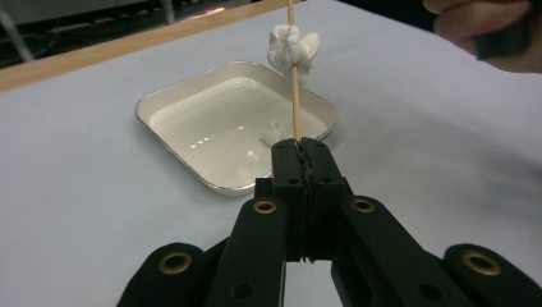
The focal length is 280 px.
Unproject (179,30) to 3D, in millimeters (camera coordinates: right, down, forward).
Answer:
(-152, -206, 460)

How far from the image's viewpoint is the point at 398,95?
33.0cm

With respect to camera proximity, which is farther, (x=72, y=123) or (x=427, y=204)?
(x=72, y=123)

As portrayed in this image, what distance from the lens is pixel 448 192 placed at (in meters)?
0.23

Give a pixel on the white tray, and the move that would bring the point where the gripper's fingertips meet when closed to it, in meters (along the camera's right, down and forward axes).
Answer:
[168,101], offset (-0.114, -0.060, 0.168)

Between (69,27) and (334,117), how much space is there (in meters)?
2.00

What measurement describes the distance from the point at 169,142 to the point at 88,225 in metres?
0.09

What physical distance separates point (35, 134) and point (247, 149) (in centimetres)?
19.2

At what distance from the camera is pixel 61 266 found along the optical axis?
171 millimetres

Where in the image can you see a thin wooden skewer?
(294, 82)

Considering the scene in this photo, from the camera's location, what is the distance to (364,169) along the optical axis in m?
0.24

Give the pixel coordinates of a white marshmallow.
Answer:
(292, 45)

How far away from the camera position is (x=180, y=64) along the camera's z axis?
35.0 centimetres

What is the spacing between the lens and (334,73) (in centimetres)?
35.6

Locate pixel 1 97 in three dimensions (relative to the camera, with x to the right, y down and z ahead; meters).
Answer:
(-0.276, -0.057, 0.283)

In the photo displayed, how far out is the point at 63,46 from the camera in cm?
156.9

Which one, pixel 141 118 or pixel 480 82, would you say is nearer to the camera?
pixel 141 118

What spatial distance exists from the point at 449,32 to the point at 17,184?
311mm

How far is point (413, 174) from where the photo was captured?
243mm
